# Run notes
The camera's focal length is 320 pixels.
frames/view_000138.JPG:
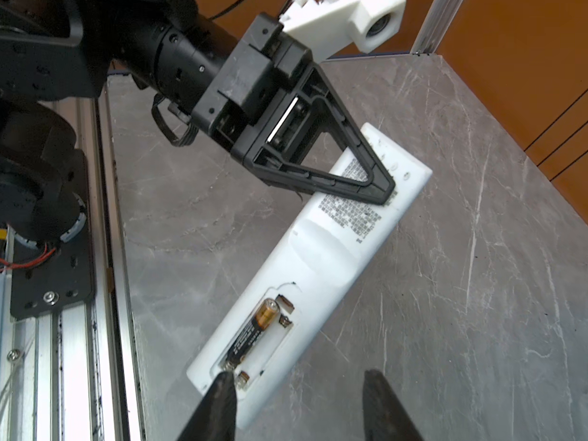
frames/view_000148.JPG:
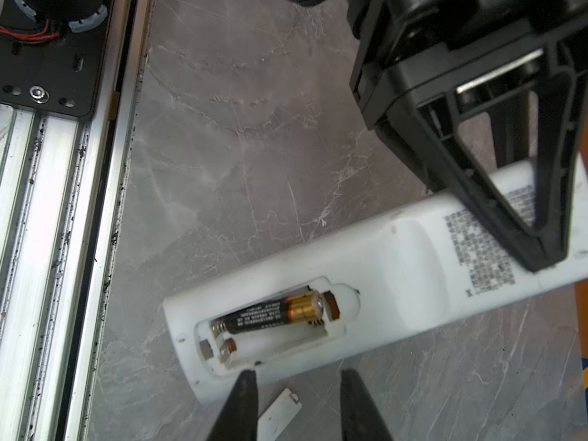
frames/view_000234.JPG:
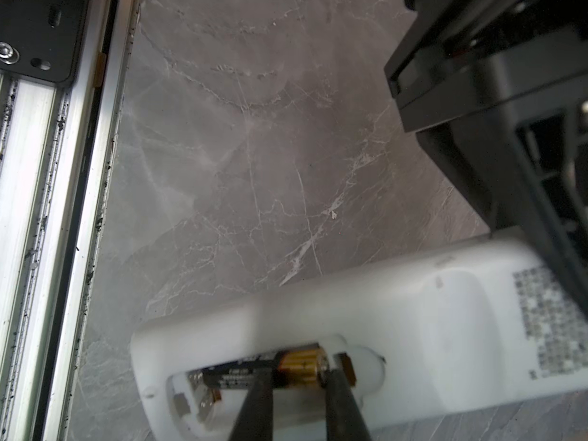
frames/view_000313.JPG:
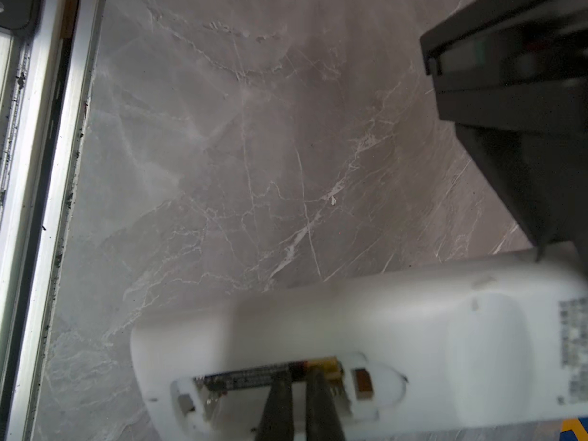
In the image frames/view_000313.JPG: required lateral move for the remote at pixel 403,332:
Right
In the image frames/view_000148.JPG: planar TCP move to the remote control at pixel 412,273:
Right 44 mm, up 7 mm
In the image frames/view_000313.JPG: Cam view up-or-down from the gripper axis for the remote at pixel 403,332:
Up
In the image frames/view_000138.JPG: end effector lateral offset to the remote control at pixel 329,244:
Right 16 mm
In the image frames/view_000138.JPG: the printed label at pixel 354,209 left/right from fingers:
Right 30 mm
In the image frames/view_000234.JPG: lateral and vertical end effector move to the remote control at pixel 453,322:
Right 44 mm, up 16 mm
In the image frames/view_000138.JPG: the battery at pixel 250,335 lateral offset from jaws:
Left 30 mm
